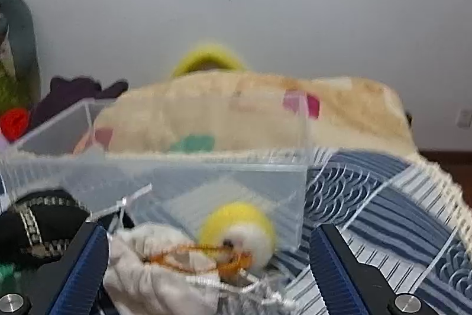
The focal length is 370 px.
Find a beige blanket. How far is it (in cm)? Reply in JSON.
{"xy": [352, 112], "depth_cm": 77.3}
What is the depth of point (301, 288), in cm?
21.8
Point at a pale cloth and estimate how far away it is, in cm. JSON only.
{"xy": [165, 310], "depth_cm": 16.4}
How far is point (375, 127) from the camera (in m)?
0.738
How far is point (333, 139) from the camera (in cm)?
67.7
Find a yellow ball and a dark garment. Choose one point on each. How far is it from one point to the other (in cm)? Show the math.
Yellow ball: pixel (238, 224), depth: about 21.7 cm
Dark garment: pixel (67, 93), depth: about 91.8 cm
Offset in the image plane: about 42.7 cm
Depth offset = 91.8 - 21.7 = 70.1 cm
Total distance = sqrt(offset in the image plane^2 + depth offset^2) = sqrt(42.7^2 + 70.1^2) = 82.1 cm
